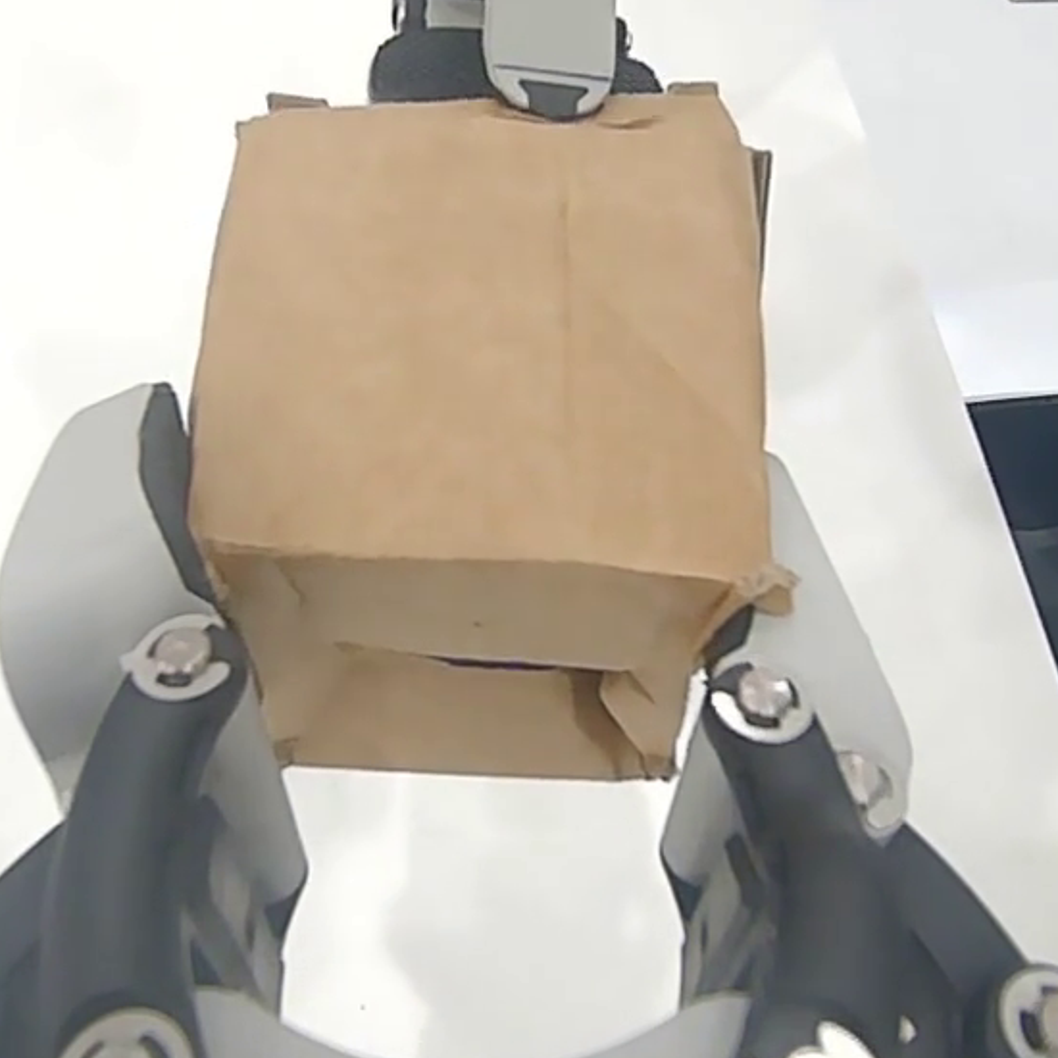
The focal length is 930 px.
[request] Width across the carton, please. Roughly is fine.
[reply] Around 7cm across.
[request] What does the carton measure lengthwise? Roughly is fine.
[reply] Probably 10cm.
